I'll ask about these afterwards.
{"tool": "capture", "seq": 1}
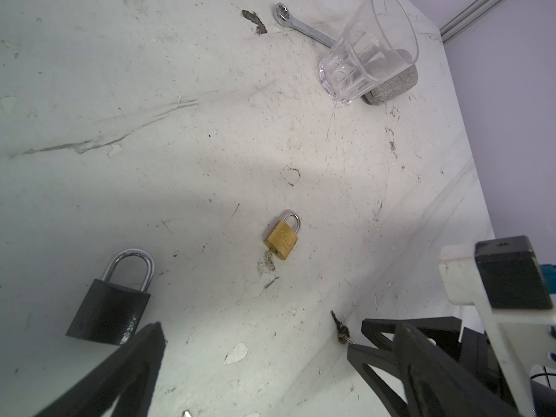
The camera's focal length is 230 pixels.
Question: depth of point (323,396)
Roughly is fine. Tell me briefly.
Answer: Looks like 21 cm.

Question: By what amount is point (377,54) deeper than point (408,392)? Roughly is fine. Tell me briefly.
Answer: 15 cm, approximately.

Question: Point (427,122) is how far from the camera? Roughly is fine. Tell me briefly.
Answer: Roughly 46 cm from the viewpoint.

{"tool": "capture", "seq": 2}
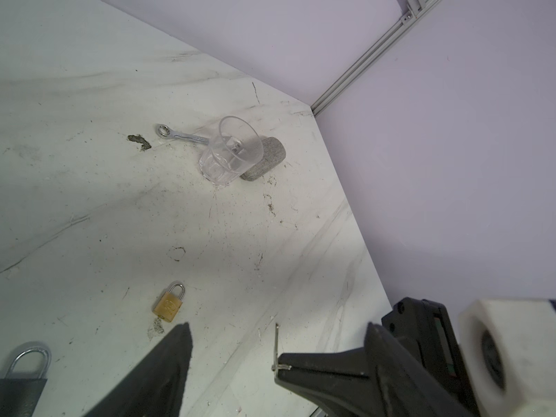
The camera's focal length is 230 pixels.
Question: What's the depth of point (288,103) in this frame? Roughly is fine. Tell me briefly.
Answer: About 74 cm.

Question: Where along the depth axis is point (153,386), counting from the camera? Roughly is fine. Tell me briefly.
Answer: 7 cm.

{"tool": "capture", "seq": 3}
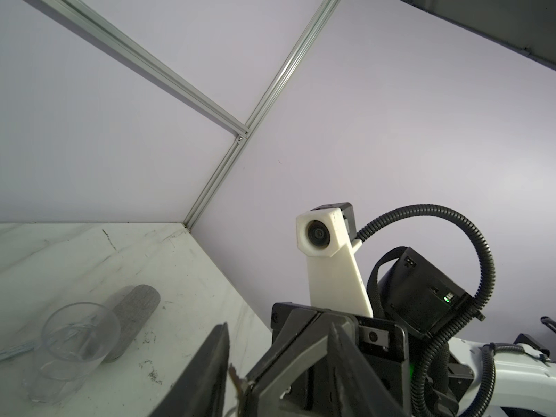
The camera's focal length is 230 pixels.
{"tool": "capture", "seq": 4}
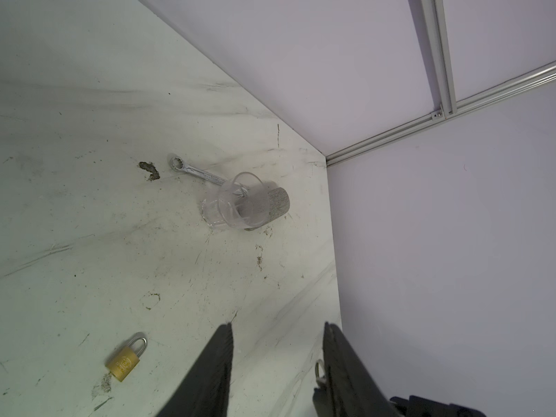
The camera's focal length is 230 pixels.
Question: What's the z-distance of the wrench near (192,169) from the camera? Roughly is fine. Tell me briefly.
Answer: 40 cm from the camera.

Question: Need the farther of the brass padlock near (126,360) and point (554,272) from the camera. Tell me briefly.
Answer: Point (554,272) is farther.

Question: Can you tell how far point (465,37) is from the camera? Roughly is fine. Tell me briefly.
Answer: Point (465,37) sits about 47 cm away.

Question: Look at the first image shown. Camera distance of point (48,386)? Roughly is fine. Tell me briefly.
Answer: It's about 13 cm away.

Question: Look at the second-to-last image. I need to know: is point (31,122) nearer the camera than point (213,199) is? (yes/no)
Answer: Yes

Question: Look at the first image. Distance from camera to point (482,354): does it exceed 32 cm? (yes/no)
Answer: No

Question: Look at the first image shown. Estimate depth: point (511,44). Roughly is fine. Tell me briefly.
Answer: About 55 cm.

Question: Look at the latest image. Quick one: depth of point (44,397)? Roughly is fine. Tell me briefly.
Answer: 23 cm, roughly.

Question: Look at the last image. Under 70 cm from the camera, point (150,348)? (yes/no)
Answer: Yes

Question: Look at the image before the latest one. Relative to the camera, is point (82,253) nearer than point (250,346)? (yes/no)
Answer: Yes

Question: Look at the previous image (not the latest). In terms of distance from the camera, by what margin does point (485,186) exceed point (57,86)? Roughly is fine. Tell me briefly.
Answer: Point (485,186) is farther by 18 cm.

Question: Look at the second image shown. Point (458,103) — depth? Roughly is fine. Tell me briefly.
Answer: Roughly 60 cm.

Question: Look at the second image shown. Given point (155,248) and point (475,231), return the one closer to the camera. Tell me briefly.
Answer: Point (155,248), it seems.

